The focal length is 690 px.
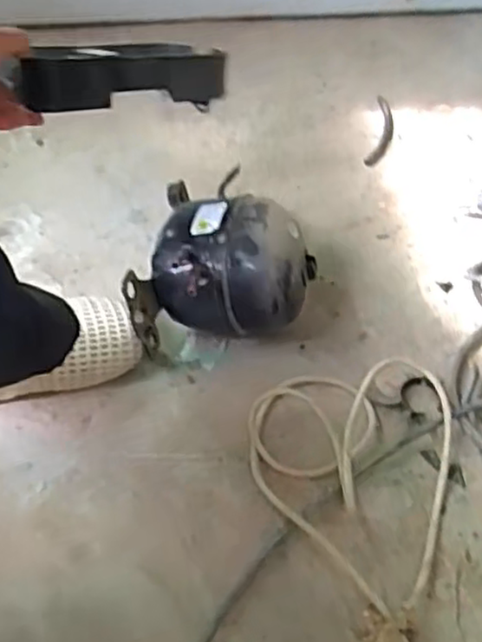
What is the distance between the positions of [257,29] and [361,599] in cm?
96.6

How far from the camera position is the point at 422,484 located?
23.98 inches

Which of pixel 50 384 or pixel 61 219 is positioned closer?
pixel 50 384

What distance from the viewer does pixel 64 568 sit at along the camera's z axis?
23.83 inches

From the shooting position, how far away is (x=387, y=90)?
1.016 m

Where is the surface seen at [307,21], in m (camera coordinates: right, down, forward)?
(0.116, -0.526, 1.160)

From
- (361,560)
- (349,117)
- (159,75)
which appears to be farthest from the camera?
(349,117)

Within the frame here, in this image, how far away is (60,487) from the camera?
2.136ft

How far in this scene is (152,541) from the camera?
0.612 metres

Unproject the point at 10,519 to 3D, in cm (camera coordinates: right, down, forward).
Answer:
(-20.0, 17.2, 63.4)

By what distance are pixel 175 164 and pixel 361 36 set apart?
43.4 cm

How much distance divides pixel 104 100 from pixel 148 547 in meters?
0.401

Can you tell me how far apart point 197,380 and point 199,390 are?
0.013 meters

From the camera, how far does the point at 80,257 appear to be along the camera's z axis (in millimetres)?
860

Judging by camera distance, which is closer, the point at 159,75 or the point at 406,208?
the point at 159,75

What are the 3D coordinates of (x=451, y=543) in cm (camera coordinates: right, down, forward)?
(17.3, 18.2, 56.8)

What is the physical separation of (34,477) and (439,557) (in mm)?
371

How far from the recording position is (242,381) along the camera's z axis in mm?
698

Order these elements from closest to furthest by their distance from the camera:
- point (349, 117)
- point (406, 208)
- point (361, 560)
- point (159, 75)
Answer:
point (361, 560) → point (159, 75) → point (406, 208) → point (349, 117)

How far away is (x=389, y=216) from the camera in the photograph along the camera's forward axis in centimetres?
82.5

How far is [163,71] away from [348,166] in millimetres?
333

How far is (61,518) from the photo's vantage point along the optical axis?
629 mm

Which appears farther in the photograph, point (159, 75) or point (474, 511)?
point (159, 75)
